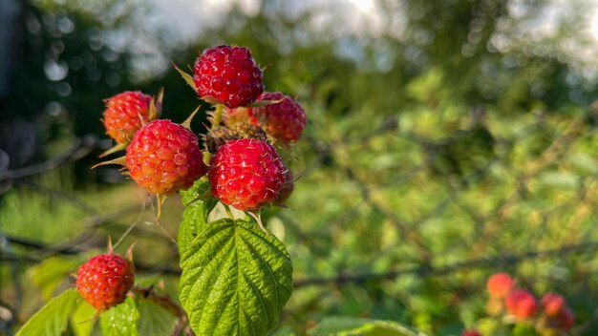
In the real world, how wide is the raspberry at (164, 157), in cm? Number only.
1.8
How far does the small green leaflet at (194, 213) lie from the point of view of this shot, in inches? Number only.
8.3
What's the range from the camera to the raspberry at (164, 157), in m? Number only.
0.191
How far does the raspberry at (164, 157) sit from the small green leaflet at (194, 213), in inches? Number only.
0.9
